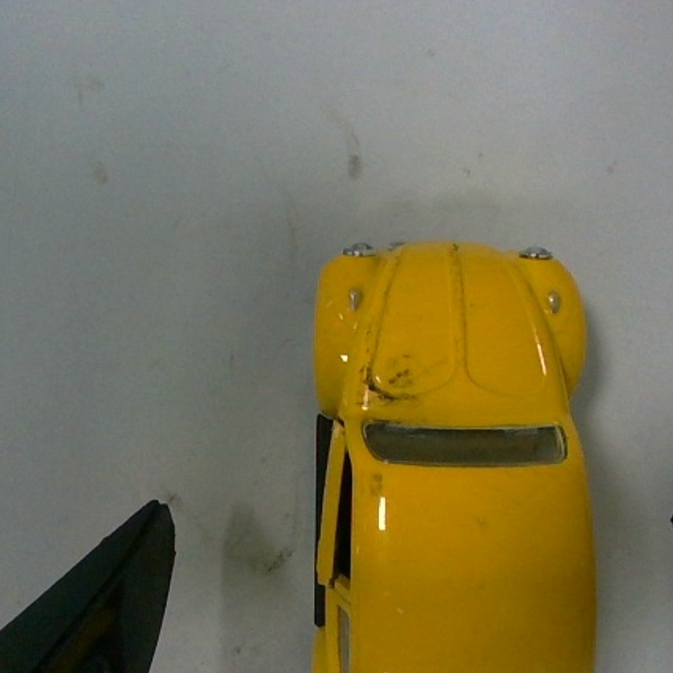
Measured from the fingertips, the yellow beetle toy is 16 millimetres away.
